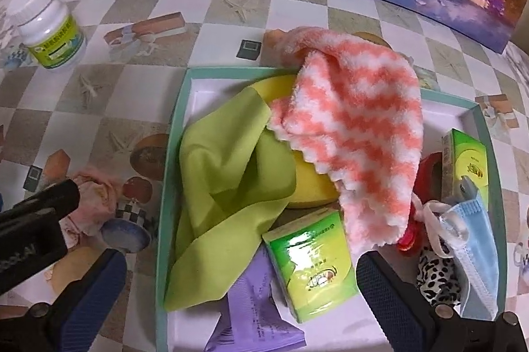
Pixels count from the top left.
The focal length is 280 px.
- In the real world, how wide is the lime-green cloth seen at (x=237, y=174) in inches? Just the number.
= 2.5
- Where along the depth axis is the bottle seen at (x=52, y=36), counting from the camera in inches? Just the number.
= 7.8
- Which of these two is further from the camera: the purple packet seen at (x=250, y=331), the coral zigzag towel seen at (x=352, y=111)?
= coral zigzag towel
